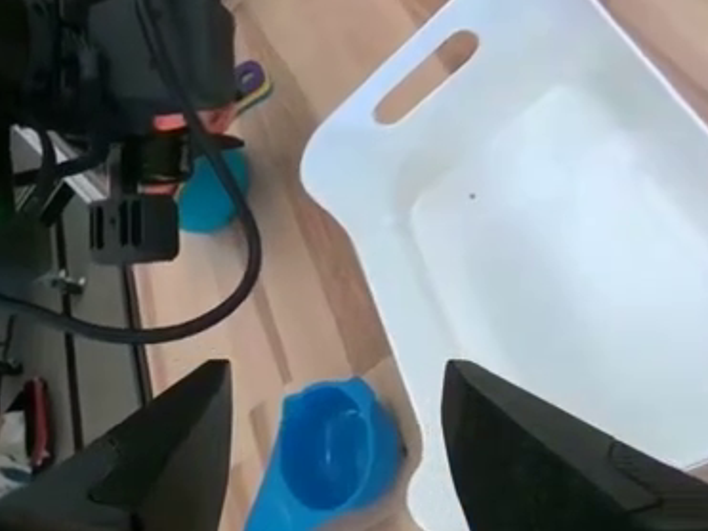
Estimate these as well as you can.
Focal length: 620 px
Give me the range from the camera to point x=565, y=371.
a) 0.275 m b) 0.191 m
a
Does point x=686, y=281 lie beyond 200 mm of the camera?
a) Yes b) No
a
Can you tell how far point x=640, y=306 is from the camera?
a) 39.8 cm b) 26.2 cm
b
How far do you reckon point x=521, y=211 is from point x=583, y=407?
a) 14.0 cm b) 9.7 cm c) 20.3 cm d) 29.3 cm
b
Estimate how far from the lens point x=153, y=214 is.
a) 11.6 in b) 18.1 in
a
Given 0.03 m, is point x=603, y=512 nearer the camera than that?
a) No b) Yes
a
